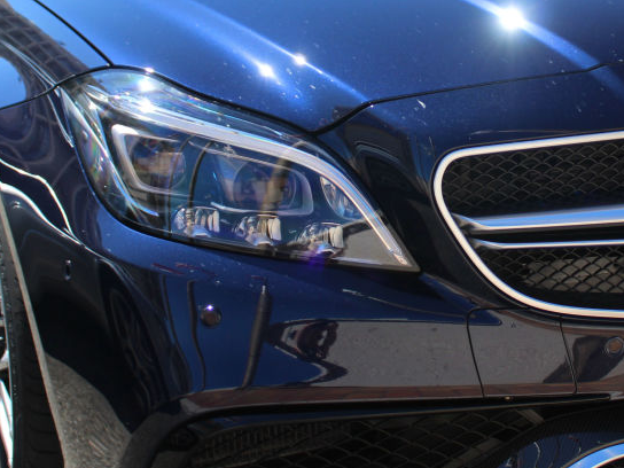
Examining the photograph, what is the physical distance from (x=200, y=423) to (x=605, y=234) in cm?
61

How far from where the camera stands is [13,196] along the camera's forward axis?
2.15 m

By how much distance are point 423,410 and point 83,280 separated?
1.67 ft

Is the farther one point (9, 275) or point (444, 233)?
point (9, 275)

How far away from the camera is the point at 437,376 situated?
5.95 ft

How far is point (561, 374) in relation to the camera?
1823 mm

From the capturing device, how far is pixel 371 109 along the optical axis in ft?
6.26

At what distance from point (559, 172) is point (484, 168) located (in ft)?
0.36

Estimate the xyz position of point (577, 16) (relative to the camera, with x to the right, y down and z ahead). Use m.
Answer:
(0.43, -0.35, 2.14)

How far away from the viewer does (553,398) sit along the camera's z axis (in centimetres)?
183

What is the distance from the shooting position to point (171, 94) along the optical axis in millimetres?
1979

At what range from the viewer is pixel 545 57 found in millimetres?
2012

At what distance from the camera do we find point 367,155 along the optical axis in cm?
187

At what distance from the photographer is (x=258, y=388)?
1.81 m

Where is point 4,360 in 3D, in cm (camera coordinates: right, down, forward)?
(-51, 21, 235)

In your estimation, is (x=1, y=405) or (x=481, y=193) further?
(x=1, y=405)

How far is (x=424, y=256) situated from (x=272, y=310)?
217 mm

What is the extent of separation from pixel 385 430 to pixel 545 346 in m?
0.25

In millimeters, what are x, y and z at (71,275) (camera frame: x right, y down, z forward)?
(-337, 58, 1956)

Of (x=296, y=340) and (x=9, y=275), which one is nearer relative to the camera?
(x=296, y=340)

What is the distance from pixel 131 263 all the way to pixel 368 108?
0.39 metres
